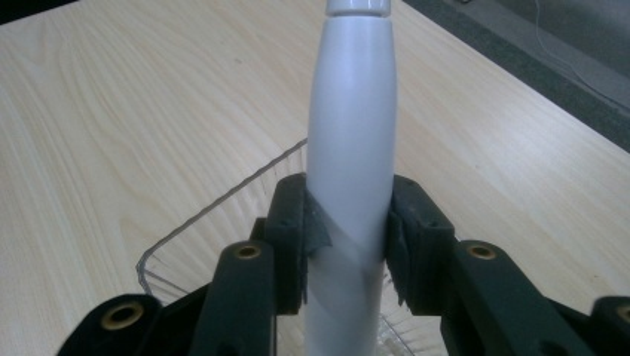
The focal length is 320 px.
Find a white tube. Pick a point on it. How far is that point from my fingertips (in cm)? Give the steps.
Where the fingertips would meet: at (339, 202), depth ≈ 11.2 cm
White tube: at (352, 95), depth ≈ 8.1 cm
Ahead = object depth - fingertip depth = 8.1 - 11.2 = -3.1 cm
Right of the fingertips ≈ 0.1 cm
Down from the fingertips ≈ -2.9 cm
Total distance = √(ahead² + right² + down²) = √((-3.1)² + 0.1² + (-2.9)²) = 4.2 cm
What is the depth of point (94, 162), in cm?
24.5
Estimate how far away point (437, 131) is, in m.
0.280
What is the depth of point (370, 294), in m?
0.094
